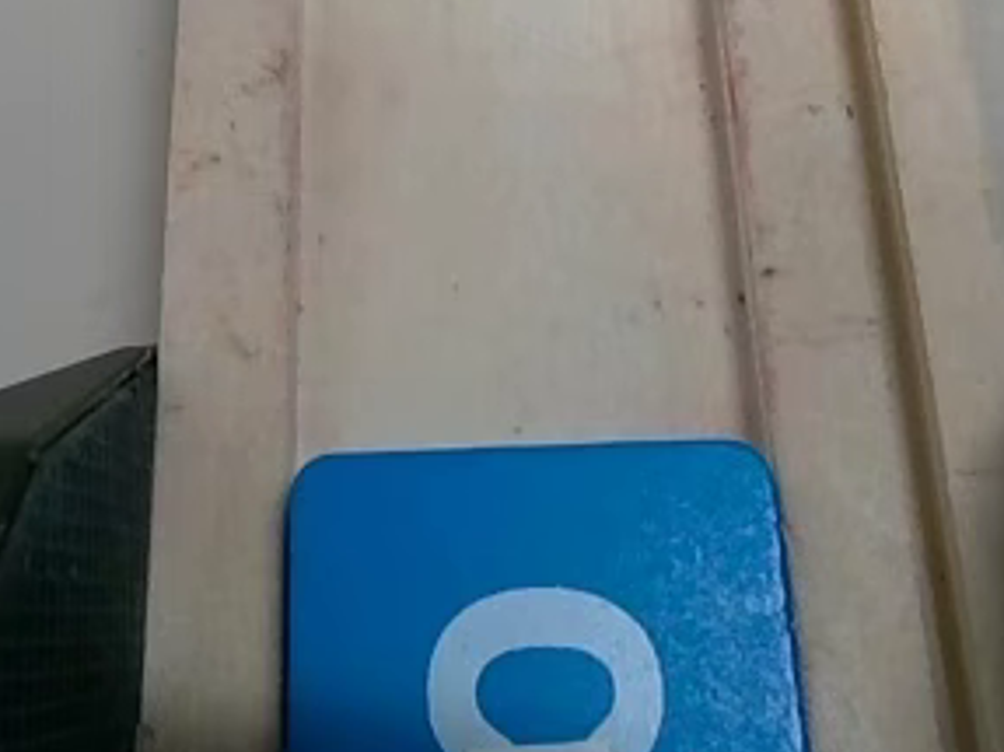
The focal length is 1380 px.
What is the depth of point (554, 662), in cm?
8.8
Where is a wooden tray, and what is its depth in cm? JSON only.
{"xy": [578, 134], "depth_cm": 11.2}
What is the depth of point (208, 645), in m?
0.092
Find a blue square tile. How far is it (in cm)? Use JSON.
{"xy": [547, 739], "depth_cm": 8.7}
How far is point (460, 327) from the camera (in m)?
0.106
